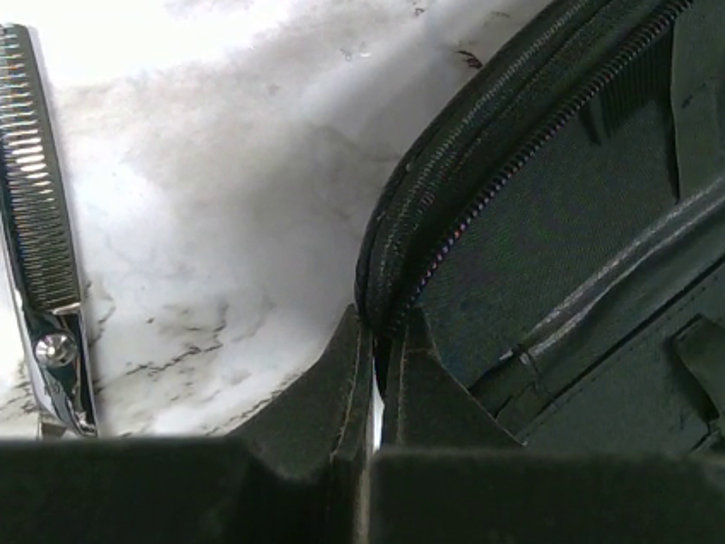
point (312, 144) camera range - 167 millimetres.
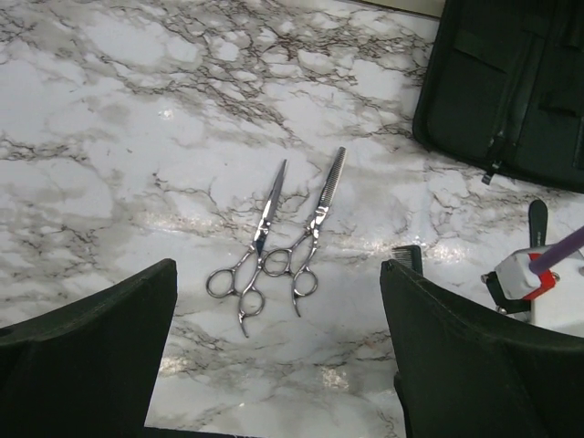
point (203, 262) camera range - 329 millimetres.
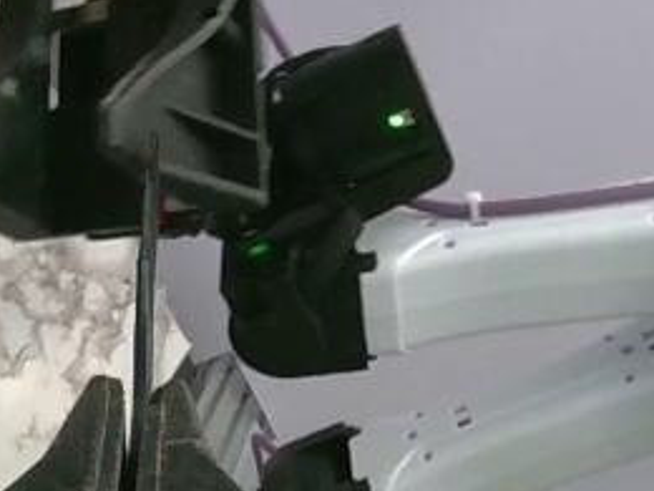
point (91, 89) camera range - 371 millimetres.
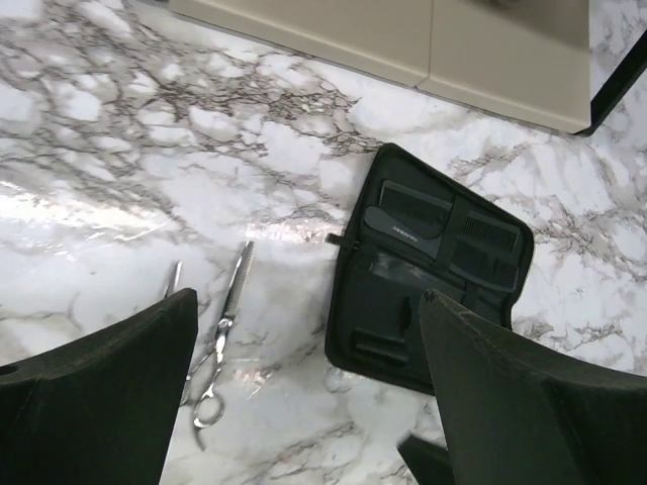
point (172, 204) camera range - 303 millimetres.
